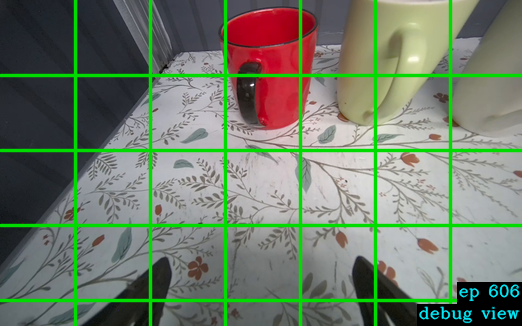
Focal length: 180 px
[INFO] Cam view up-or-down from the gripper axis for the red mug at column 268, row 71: up
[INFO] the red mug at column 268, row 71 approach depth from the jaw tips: 10 cm
